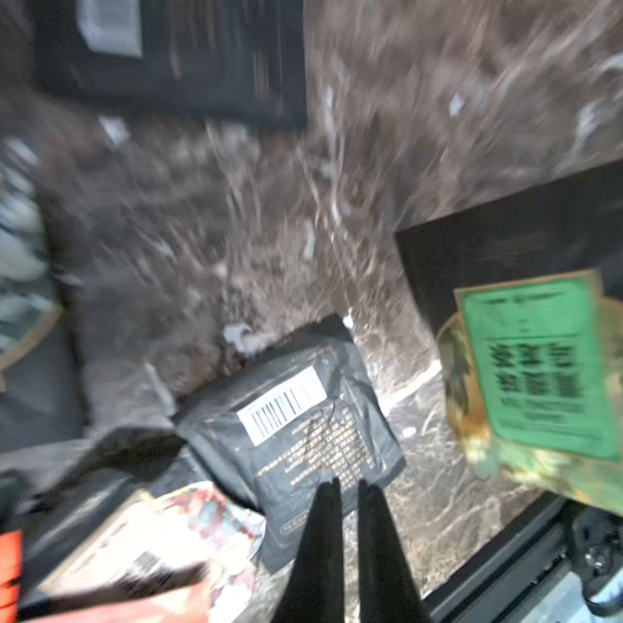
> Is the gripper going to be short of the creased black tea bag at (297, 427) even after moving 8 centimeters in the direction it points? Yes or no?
No.
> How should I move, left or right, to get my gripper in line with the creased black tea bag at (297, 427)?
left
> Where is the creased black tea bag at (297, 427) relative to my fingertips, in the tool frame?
2.9 centimeters left, 3.1 centimeters down and 5.6 centimeters forward.
